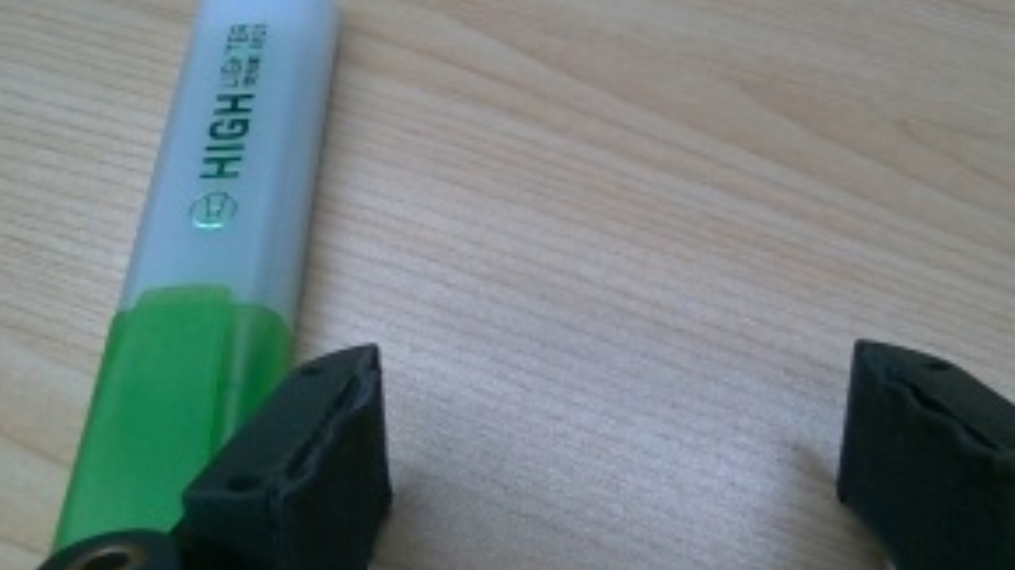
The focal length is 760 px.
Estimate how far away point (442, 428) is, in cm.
11.2
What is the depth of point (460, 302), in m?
0.12
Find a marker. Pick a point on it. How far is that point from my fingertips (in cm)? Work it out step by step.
Where the fingertips would meet: at (612, 383), depth ≈ 11.2 cm
Marker: at (201, 347), depth ≈ 10.1 cm
Forward = object depth - fingertip depth = 10.1 - 11.2 = -1.1 cm
Right of the fingertips ≈ -5.6 cm
Down from the fingertips ≈ -0.5 cm
Total distance = sqrt(forward^2 + right^2 + down^2) = sqrt((-1.1)^2 + (-5.6)^2 + (-0.5)^2) = 5.7 cm
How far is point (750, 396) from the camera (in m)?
0.12
